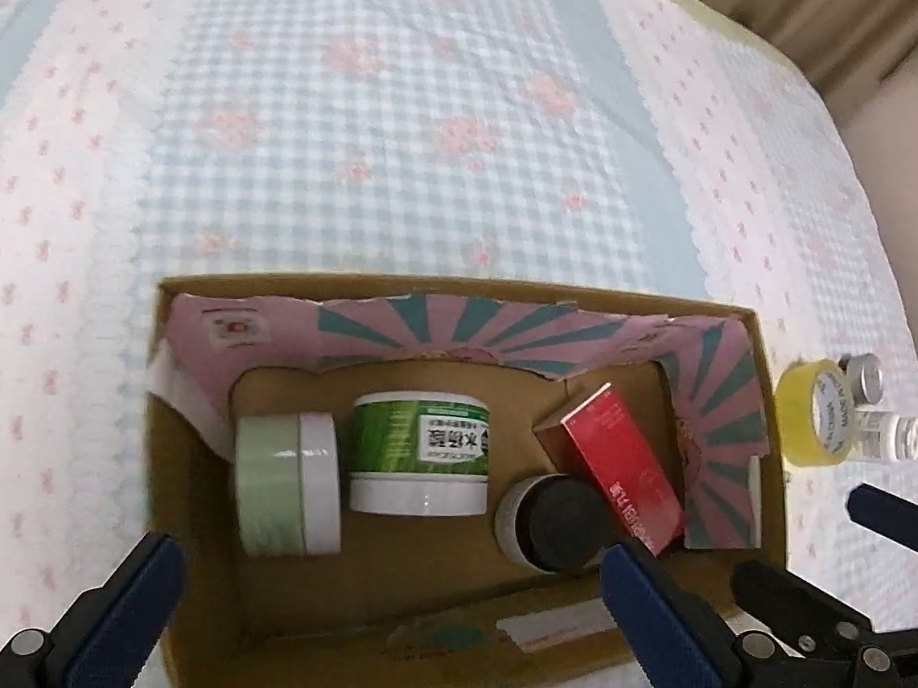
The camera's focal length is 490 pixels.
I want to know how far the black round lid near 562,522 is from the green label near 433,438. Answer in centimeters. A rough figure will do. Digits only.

9

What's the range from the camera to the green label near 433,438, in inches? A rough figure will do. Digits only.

9

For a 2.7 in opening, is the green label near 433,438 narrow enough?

Yes

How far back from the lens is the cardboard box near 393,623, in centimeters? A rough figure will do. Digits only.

25

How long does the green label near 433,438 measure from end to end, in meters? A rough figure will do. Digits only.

0.06

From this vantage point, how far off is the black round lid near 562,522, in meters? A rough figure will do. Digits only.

0.24

